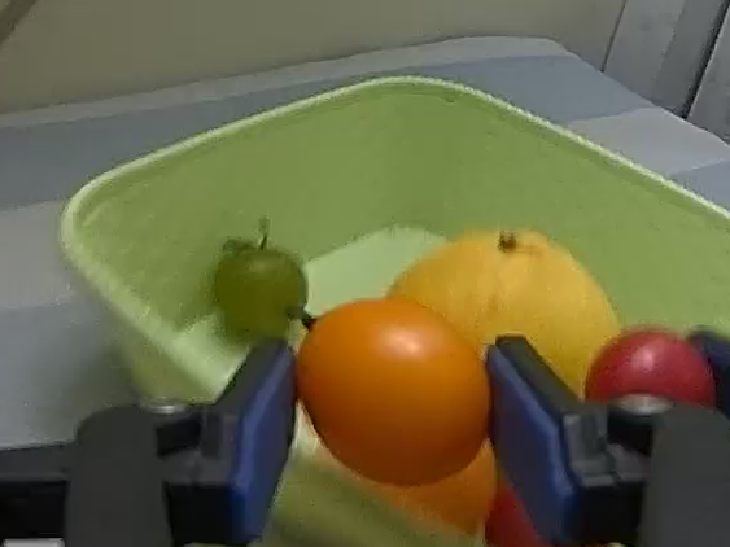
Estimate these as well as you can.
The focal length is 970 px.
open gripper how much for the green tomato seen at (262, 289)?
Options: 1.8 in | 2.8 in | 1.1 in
1.1 in
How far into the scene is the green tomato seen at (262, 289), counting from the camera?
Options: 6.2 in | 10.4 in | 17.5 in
10.4 in
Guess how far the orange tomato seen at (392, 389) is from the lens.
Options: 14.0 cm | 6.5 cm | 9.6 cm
14.0 cm
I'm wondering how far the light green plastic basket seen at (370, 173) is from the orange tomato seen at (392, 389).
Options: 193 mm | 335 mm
193 mm
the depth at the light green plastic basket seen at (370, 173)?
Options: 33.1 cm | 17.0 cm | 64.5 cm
33.1 cm
